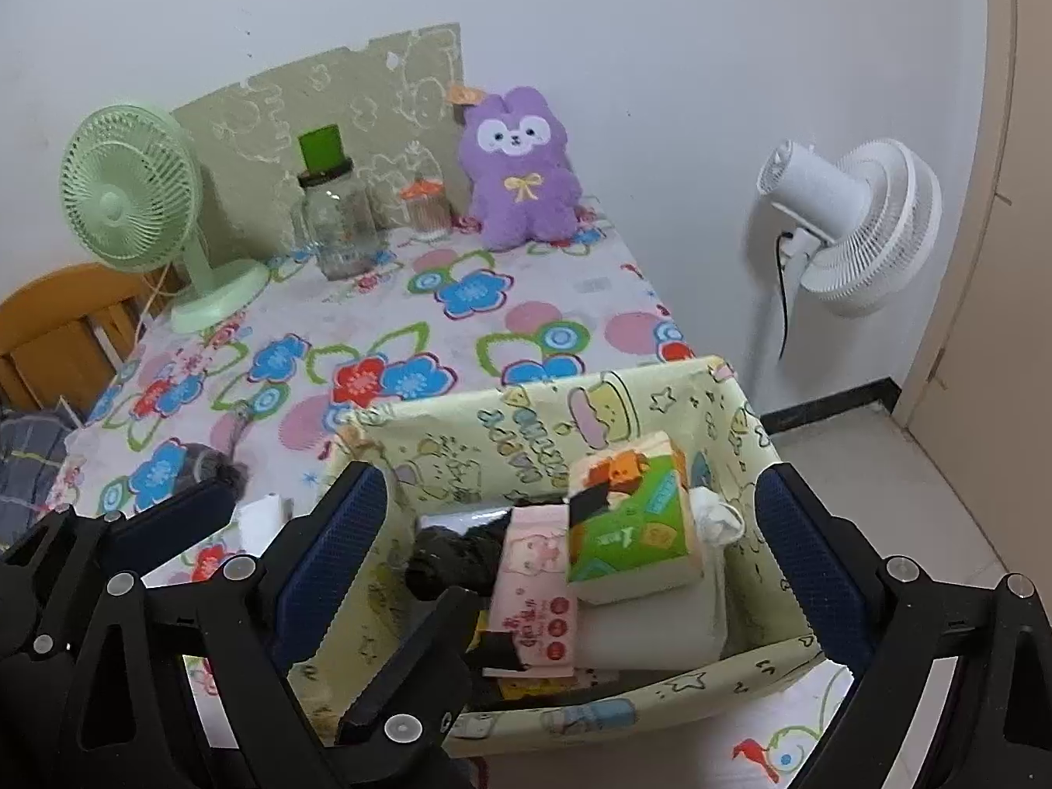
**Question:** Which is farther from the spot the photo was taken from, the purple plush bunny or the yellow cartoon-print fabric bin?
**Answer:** the purple plush bunny

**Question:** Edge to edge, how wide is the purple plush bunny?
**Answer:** 13.3 centimeters

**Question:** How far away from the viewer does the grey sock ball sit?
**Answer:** 27.0 centimeters

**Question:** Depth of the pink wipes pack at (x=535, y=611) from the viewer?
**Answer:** 18.3 centimeters

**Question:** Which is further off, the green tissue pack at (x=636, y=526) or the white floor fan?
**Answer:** the white floor fan

